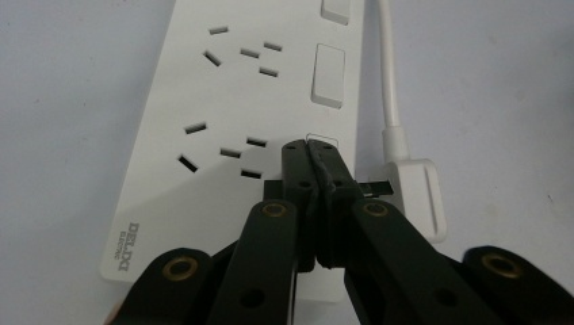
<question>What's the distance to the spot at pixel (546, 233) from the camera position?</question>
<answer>I'd estimate 0.172m.</answer>
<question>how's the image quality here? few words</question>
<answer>Dim, slightly soft and grainy</answer>
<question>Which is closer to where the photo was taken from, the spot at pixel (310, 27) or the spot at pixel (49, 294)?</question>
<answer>The spot at pixel (49, 294) is closer.</answer>
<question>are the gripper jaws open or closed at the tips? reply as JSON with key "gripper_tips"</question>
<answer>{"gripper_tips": "closed"}</answer>
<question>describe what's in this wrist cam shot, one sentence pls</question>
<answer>A black gripper reaches over a white DELIXI power strip with a white plug and cable beside it, all on a pale surface.</answer>
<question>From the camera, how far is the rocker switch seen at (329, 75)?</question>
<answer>It's about 0.128m away.</answer>
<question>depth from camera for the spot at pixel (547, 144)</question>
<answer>Approximately 0.191m.</answer>
